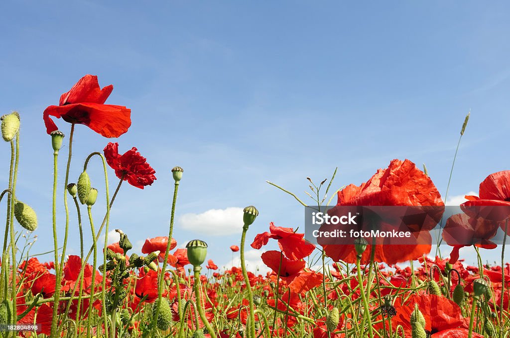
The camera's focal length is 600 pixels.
The red poppy flower located at (392,194) width? Report lengths in millimetres. Around 67 mm
What's the minimum gripper opening that fits around the green seed pod located at (83,187)? Report lengths in millimetres. Around 8 mm
What is the true length of the green seed pod located at (83,187), not its size in pixels? Report lengths in millimetres. Around 21 mm
I want the one farther from the camera, the red poppy flower located at (392,194) or the green seed pod located at (83,187). The green seed pod
